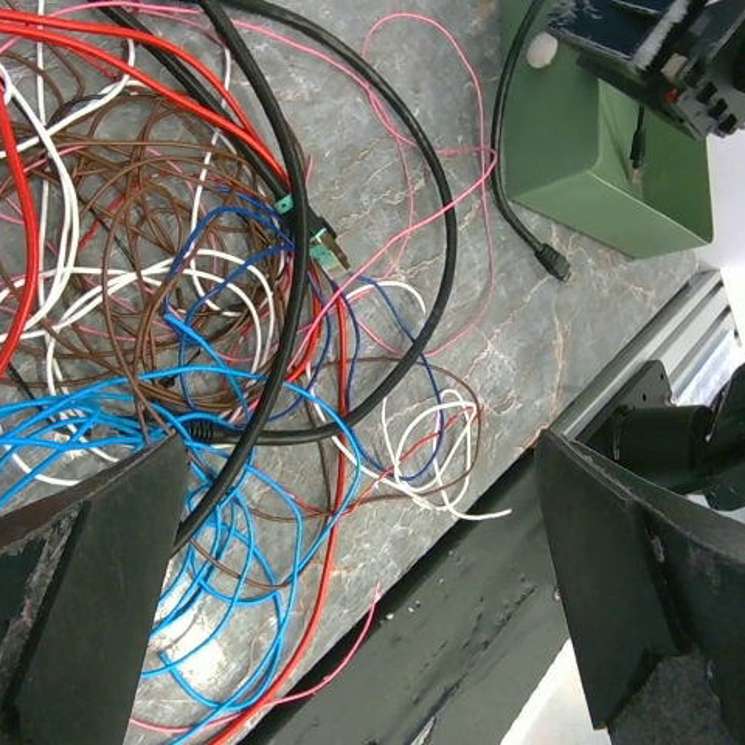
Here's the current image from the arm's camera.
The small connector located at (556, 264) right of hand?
Yes.
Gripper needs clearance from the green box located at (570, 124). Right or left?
Left.
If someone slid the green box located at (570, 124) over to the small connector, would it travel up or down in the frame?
Down.
